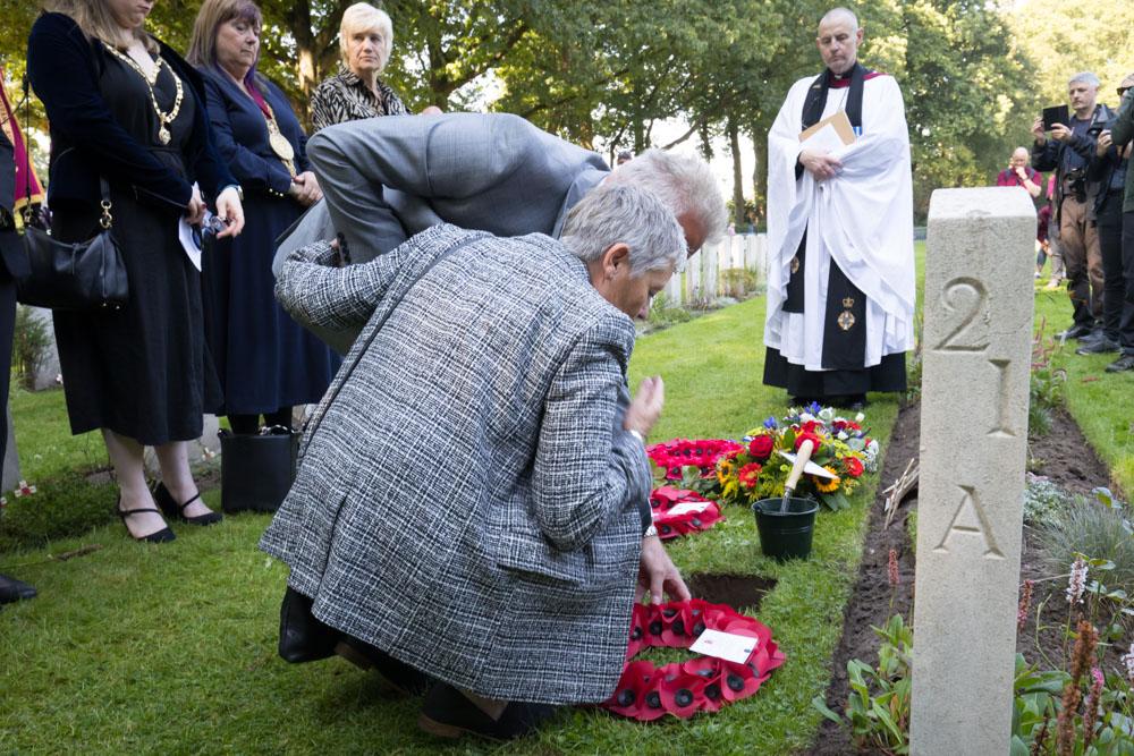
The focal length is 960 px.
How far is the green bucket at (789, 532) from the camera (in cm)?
369.5
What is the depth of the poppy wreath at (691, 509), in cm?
420.3
